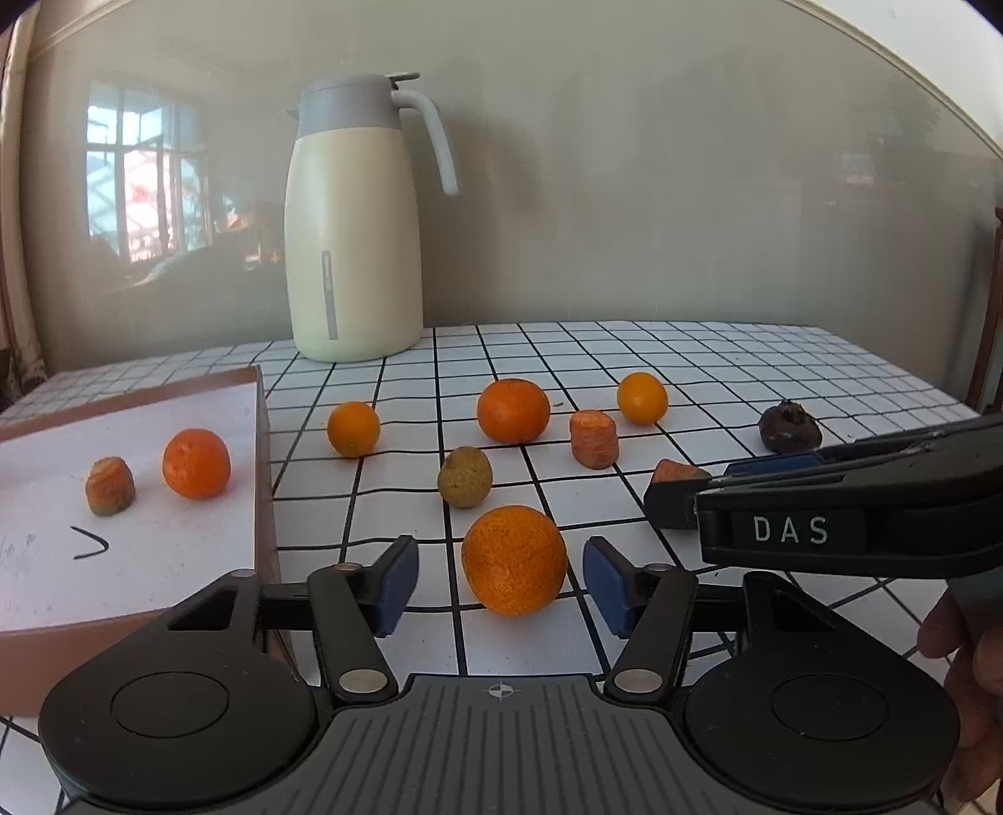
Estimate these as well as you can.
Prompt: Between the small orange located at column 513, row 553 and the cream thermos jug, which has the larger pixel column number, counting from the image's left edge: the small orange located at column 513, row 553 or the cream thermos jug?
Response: the small orange

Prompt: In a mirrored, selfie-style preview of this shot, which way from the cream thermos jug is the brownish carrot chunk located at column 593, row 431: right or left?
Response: left

